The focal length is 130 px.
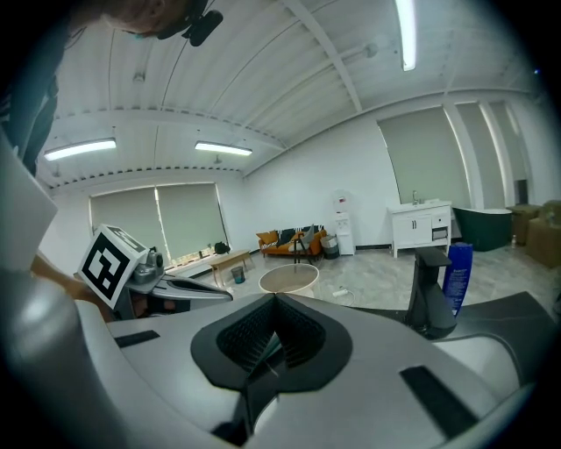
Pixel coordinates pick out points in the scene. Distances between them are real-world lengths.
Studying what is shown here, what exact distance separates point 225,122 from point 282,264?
288.5 centimetres

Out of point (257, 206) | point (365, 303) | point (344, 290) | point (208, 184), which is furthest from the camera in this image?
point (257, 206)

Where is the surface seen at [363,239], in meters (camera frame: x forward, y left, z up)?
(2.375, -1.689, -0.256)

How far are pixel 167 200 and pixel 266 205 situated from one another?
2.635 meters

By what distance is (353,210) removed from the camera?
2.408 metres

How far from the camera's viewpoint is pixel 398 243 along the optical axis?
5.362 ft

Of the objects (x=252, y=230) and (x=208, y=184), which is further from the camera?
(x=252, y=230)

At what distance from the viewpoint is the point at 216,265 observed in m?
2.248

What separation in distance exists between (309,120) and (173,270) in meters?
4.405

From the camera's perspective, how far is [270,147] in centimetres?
304.3

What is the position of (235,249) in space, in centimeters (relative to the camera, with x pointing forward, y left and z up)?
(380.1, 129.0, -66.9)

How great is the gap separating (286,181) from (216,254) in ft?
8.805

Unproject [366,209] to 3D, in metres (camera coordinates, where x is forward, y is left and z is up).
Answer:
(2.241, -1.679, 0.342)

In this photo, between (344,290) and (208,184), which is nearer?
(344,290)

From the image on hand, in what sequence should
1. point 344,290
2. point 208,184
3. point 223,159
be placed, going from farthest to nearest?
point 208,184, point 223,159, point 344,290

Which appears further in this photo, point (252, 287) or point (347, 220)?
point (347, 220)

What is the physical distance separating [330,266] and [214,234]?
3.044 metres

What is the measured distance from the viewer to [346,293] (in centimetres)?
135.8

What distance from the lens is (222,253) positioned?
11.228 ft

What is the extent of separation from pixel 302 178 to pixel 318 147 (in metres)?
0.775

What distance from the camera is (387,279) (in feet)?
4.312

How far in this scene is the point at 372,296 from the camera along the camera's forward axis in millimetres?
1151

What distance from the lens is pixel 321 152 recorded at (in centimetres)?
256.3
